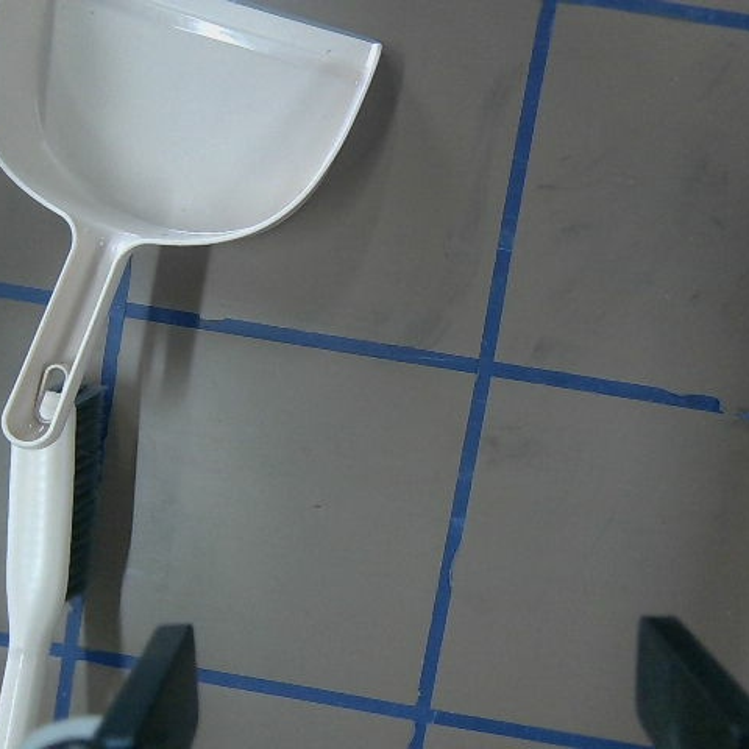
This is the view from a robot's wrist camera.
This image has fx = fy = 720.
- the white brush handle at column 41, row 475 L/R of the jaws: Left
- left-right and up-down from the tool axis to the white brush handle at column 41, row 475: Left 202 mm / down 27 mm
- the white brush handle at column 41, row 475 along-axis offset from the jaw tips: 269 mm
